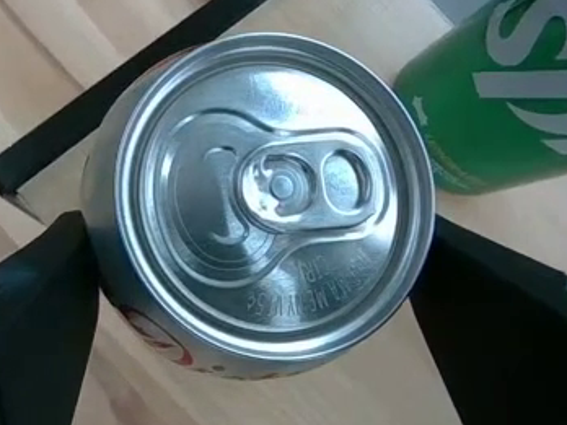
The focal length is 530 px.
Compute the lateral displacement of the can near (259,192) from the center of the fingertips.
0.4 cm left.
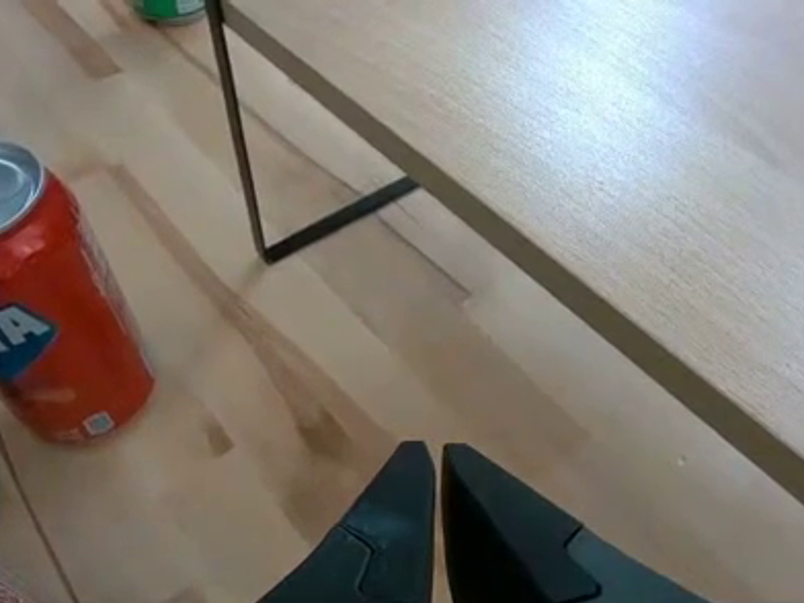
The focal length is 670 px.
Compute the lateral displacement of the red can near (11,288) from the center of the fingertips.
[A] 13.5 cm left
[B] 13.5 cm right
A
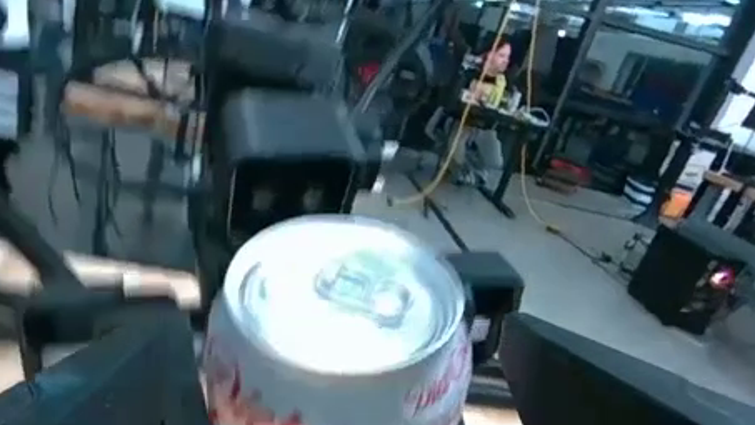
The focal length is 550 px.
Compute the lateral displacement of the can near (335,389) from the center of the fingertips.
0.3 cm left.
